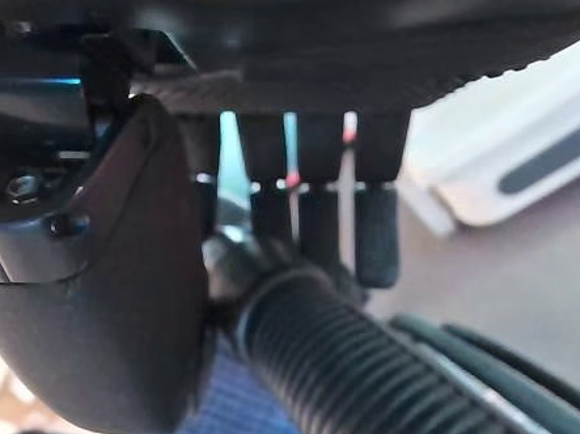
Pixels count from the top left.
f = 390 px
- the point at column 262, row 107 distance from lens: 8.1 cm
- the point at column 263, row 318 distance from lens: 8.4 cm
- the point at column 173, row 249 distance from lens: 7.0 cm
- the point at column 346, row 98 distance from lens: 7.9 cm
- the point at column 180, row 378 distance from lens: 7.9 cm
